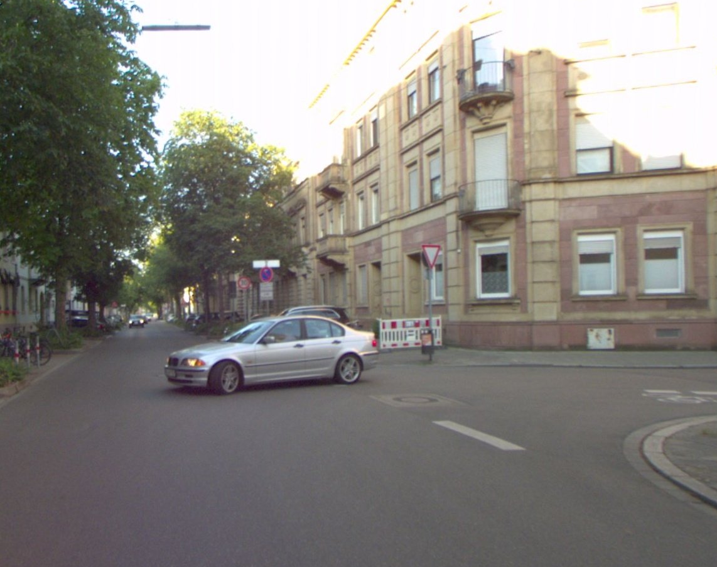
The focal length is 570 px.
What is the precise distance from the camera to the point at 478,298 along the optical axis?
20.1m

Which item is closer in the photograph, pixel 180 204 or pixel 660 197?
pixel 660 197

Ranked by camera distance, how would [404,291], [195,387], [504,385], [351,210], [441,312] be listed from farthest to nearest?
[351,210] → [404,291] → [441,312] → [504,385] → [195,387]

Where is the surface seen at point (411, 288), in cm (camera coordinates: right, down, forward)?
(179, 25, 2441)

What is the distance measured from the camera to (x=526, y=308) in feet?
63.7

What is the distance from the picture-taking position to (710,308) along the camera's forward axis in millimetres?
19337

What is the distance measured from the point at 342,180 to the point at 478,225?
39.3 ft

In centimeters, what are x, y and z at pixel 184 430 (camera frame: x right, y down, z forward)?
(-237, 200, 737)

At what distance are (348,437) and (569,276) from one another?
13685 mm

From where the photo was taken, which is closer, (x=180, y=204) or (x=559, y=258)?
(x=559, y=258)

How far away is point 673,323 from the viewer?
759 inches

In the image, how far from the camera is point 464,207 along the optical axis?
20372mm

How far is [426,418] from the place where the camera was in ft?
29.2

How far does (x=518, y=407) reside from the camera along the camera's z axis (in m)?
10.0

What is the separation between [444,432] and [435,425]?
0.58 meters

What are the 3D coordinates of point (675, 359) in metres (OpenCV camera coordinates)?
(8.09, 2.15, 18.25)

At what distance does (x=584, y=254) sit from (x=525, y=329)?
2.77 metres

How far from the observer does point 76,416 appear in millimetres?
8324

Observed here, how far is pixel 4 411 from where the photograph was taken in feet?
28.7

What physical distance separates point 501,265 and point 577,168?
5.46 m

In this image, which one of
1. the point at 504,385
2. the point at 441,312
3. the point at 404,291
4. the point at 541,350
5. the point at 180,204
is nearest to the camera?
the point at 504,385

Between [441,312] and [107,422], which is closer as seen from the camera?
[107,422]

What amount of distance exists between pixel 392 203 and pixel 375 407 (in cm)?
1641
